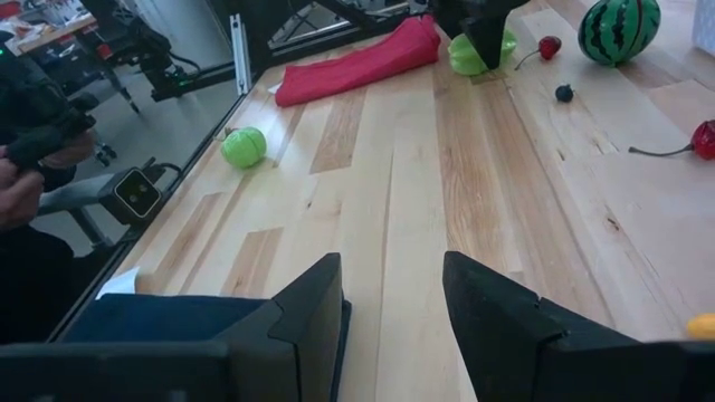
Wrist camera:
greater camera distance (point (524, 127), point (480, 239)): Point (524, 127)
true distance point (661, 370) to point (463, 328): 54 mm
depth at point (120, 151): 2955 mm
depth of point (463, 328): 89 mm
